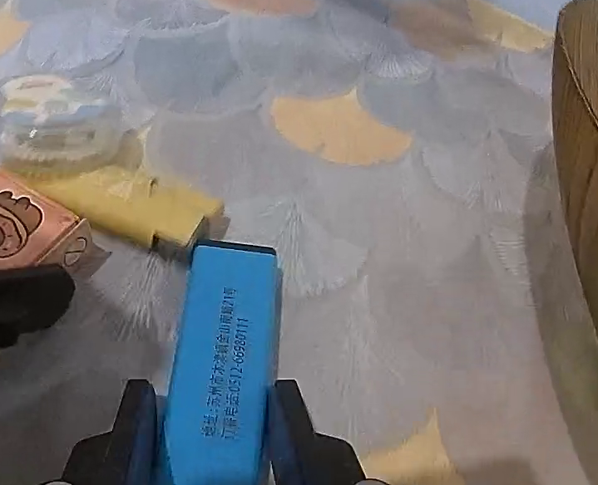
> Which would the camera see as farther away: the surface at column 256, row 389 or the surface at column 179, row 154? Tell me briefly.
It's the surface at column 179, row 154.
> Give me the depth of the blue oblong box. (in meters) Tell me briefly. Answer 'missing' if you can't see it.
It's about 0.12 m away.
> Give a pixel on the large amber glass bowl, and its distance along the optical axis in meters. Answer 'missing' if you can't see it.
missing
> hey which is further back, the surface at column 159, row 114 or the surface at column 327, row 307
Tell me briefly.
the surface at column 159, row 114
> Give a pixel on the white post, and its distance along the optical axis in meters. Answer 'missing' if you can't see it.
missing
